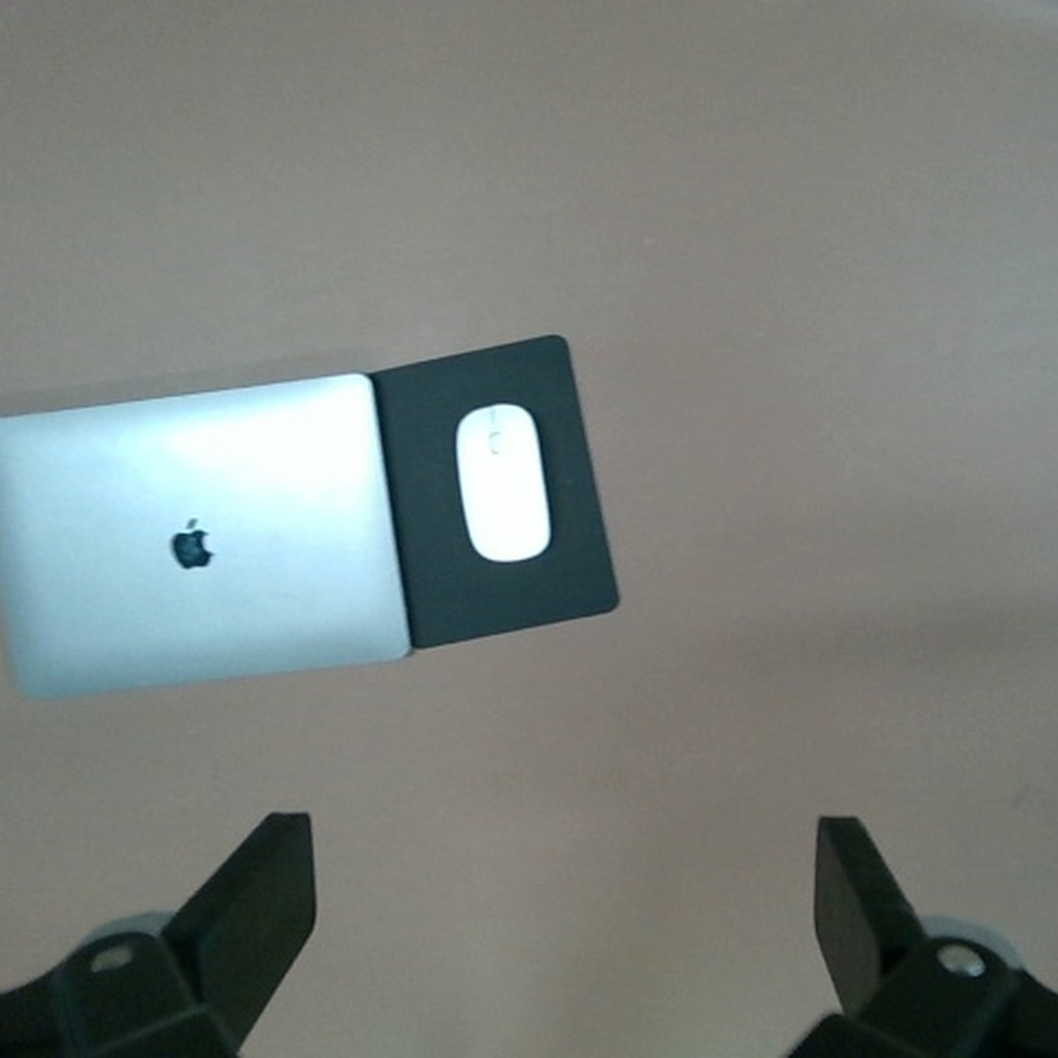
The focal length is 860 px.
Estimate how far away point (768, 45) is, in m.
0.602
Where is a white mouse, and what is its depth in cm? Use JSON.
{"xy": [494, 441], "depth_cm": 62.2}
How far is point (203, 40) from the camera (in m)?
0.603
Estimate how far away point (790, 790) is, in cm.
65.8
